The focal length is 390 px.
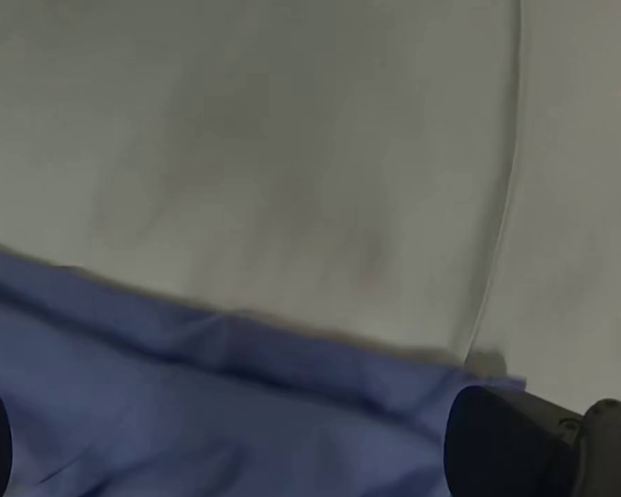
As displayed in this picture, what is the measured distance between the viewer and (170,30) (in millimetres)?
247

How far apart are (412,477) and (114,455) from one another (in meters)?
0.139

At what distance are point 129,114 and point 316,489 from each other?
0.773 feet

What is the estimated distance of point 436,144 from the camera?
216 millimetres

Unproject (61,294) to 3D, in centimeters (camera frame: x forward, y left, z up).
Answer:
(17.8, 13.0, -2.8)

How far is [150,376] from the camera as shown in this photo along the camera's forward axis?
16.8 cm

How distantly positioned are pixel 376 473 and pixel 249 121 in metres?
0.196

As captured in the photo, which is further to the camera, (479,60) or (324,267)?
(479,60)

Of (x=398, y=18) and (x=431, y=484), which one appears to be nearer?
(x=431, y=484)

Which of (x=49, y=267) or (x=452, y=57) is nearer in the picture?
(x=49, y=267)

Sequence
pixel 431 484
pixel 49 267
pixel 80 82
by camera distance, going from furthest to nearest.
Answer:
pixel 80 82 > pixel 49 267 > pixel 431 484

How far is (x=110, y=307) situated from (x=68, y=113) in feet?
0.477

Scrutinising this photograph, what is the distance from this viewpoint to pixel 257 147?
0.213 metres

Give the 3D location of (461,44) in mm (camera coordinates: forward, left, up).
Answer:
(244, -114, 138)

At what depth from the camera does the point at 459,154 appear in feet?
0.704

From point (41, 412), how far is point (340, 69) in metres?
0.266

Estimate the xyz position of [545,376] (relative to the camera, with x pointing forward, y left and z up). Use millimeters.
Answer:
(177, -123, -67)

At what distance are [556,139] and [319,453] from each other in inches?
8.94

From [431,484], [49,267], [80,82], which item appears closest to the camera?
[431,484]

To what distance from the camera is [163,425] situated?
162mm

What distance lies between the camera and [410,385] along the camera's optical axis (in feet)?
0.569

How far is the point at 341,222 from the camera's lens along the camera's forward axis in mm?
199

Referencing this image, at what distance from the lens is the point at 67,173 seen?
206mm
